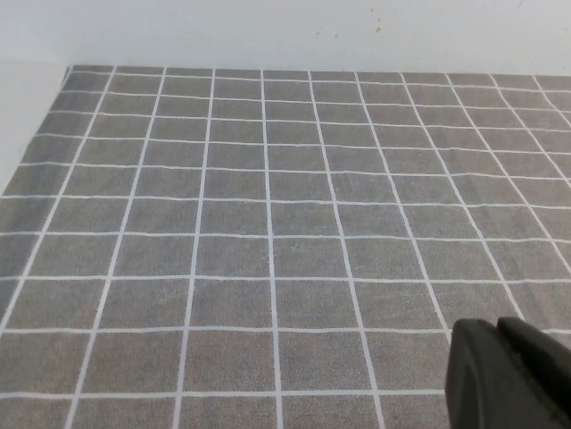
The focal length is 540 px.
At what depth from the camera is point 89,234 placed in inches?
14.13

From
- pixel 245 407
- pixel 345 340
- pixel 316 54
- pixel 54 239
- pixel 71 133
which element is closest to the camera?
pixel 245 407

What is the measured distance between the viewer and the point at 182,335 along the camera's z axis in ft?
0.977

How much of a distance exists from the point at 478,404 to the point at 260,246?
0.919 feet

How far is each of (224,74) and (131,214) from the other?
0.825ft

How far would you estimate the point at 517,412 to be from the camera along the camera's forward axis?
7.6 centimetres

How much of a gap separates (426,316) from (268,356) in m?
0.100

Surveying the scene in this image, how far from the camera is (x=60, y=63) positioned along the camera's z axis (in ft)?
1.847

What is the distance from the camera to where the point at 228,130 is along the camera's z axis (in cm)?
48.6

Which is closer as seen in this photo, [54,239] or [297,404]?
[297,404]

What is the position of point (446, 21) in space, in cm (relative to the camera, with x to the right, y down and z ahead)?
(17.5, -21.4, 57.8)

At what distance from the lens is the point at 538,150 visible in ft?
1.635

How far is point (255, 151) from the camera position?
460mm

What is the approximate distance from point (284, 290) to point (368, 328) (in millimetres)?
56

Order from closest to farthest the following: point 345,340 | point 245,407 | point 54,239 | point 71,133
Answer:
point 245,407 < point 345,340 < point 54,239 < point 71,133

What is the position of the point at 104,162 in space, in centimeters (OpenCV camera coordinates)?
(-14.0, -4.7, 42.9)

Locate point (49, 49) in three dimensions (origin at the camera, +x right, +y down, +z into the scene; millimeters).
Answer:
(-237, -176, 555)

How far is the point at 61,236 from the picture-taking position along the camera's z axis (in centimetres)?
35.5

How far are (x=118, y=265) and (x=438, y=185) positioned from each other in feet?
0.841

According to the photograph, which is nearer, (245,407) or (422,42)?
(245,407)

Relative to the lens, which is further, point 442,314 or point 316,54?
point 316,54

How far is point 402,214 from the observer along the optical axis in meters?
0.403

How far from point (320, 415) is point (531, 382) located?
0.645ft
